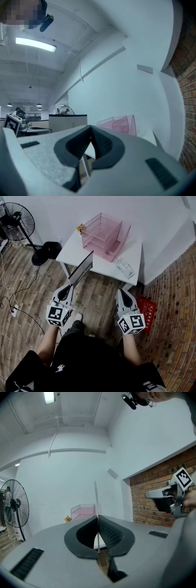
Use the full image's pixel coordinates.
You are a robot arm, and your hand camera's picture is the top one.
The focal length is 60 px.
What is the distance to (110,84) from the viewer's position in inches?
39.53

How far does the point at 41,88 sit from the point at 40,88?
15.4 centimetres

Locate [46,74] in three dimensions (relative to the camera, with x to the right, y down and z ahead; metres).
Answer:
(-2.741, -1.300, 2.287)

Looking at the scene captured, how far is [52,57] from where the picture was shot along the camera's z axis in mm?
1607

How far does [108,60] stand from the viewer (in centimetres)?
103.7

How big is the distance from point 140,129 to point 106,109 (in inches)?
24.41

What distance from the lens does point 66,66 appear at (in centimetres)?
222.5

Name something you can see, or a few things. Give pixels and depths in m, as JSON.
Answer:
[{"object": "organizer", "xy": [119, 124], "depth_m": 0.535}]

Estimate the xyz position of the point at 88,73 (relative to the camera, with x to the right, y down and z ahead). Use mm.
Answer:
(-242, -620, 1387)

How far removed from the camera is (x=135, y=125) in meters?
0.567

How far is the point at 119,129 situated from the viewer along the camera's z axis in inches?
20.52

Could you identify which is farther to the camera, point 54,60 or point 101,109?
point 54,60

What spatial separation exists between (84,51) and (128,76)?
1571mm

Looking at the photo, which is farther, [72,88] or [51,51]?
[72,88]

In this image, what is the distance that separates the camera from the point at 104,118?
1028 millimetres

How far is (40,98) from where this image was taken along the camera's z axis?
4.208m

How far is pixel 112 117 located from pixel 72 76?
1.809 meters

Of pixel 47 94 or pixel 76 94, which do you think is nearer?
pixel 76 94
